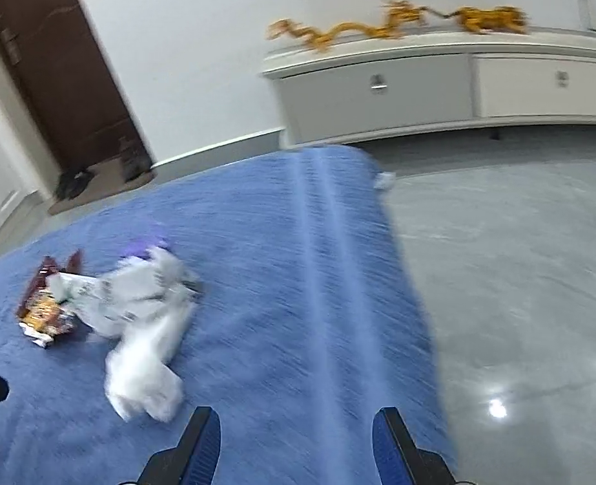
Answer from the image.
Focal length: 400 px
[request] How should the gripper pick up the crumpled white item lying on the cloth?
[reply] It should pinch a raised fold of the item gently and lift it slowly, avoiding gripping the cloth beneath.
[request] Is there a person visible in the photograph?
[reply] No, there is no person visible.
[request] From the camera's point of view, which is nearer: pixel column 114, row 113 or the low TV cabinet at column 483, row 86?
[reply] The low TV cabinet at column 483, row 86
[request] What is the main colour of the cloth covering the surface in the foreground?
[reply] Blue
